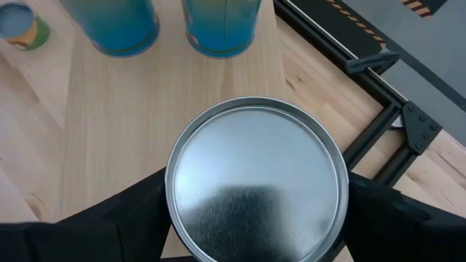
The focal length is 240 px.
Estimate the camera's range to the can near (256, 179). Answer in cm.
9.3

